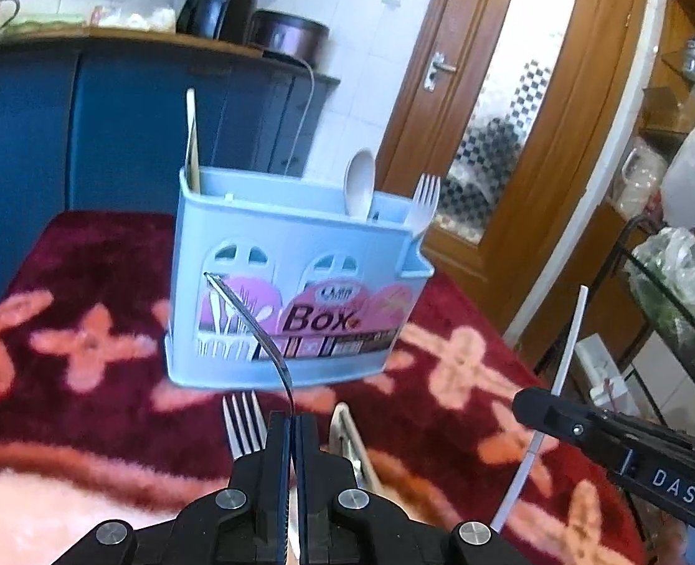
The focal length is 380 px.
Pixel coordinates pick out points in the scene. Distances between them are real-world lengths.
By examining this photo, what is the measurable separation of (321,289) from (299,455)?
15.0cm

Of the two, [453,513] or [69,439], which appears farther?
[453,513]

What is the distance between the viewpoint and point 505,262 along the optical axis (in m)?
1.61

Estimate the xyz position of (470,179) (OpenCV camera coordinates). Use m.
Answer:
(0.526, -0.441, 1.537)

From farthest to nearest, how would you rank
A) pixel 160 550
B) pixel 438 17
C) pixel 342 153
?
1. pixel 342 153
2. pixel 438 17
3. pixel 160 550

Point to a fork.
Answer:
(251, 326)

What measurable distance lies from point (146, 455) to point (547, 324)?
1.55 m

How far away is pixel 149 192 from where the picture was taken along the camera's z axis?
0.75 metres

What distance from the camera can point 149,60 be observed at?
1.836ft

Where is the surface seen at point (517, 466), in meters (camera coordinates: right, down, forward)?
(0.148, 0.148, 0.274)

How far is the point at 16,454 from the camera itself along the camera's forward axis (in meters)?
0.14

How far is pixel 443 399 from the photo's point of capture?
324 millimetres

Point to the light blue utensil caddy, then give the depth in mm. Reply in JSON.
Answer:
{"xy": [298, 295], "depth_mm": 238}

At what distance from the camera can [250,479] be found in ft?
0.27

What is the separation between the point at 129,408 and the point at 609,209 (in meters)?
1.53

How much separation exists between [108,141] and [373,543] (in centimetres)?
73.4

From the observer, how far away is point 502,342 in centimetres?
46.8

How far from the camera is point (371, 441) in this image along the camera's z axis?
25.4 cm

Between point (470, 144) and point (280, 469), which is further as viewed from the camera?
point (470, 144)
